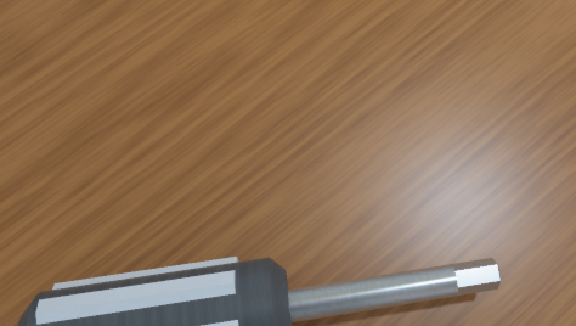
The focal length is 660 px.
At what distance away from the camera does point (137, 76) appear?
6.64 inches

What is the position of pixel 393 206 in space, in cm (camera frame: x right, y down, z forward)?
(2.6, 1.1, 15.9)

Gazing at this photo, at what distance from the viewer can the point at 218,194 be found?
0.161 metres

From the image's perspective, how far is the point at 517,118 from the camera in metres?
0.163

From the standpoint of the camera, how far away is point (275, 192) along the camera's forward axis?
0.161 metres

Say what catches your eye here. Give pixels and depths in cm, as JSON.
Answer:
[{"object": "screwdriver", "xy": [197, 321], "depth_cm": 13.3}]

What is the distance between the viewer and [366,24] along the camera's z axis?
170 mm

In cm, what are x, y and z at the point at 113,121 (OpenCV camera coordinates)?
(-4.2, -1.0, 16.6)

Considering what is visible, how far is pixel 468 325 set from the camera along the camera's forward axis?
15.2cm

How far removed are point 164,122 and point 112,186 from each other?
19mm

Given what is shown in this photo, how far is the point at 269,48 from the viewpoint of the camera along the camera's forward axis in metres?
0.169

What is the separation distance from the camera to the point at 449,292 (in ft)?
0.460
